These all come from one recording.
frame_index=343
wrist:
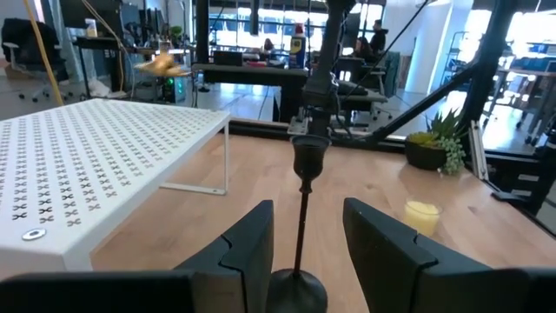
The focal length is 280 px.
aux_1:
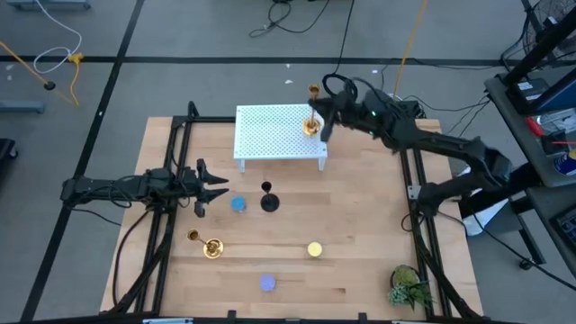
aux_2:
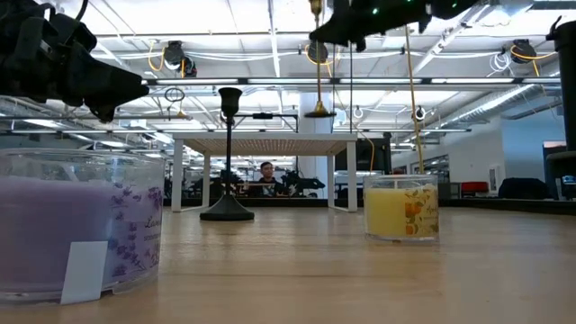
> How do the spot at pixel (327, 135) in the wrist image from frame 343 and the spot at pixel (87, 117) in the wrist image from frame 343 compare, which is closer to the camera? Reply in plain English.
Of the spot at pixel (327, 135) in the wrist image from frame 343 and the spot at pixel (87, 117) in the wrist image from frame 343, nearest the camera position is the spot at pixel (87, 117) in the wrist image from frame 343.
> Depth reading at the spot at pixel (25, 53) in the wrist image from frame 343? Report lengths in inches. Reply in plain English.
The spot at pixel (25, 53) in the wrist image from frame 343 is at a depth of 139.2 in.
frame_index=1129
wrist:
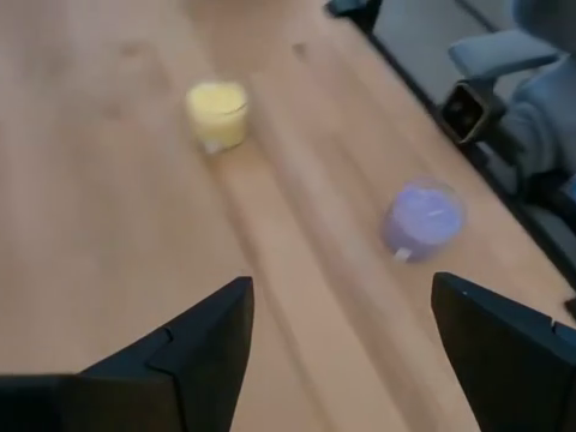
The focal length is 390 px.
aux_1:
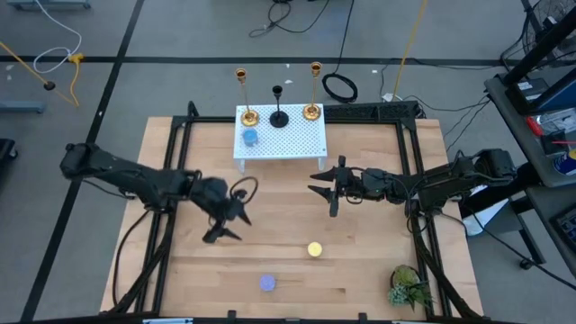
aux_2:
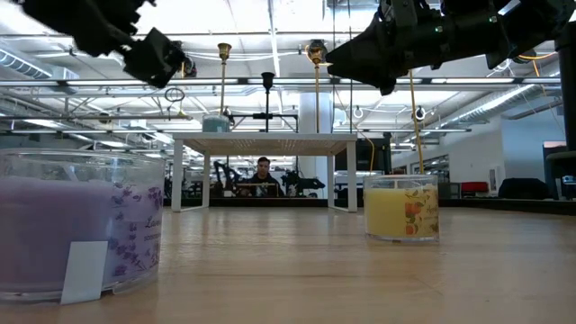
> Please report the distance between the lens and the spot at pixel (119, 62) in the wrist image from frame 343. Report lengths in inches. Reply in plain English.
The distance between the camera and the spot at pixel (119, 62) in the wrist image from frame 343 comes out to 127.7 in.
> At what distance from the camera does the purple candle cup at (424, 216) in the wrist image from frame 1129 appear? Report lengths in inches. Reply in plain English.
The purple candle cup at (424, 216) in the wrist image from frame 1129 is at a depth of 10.9 in.
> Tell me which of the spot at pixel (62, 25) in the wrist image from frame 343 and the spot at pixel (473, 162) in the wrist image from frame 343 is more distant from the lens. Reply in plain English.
Of the spot at pixel (62, 25) in the wrist image from frame 343 and the spot at pixel (473, 162) in the wrist image from frame 343, the more distant from the viewpoint is the spot at pixel (62, 25) in the wrist image from frame 343.
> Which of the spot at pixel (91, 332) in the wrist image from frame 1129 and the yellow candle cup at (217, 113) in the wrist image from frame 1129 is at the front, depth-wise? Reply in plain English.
Between the spot at pixel (91, 332) in the wrist image from frame 1129 and the yellow candle cup at (217, 113) in the wrist image from frame 1129, the one more in the foreground is the spot at pixel (91, 332) in the wrist image from frame 1129.
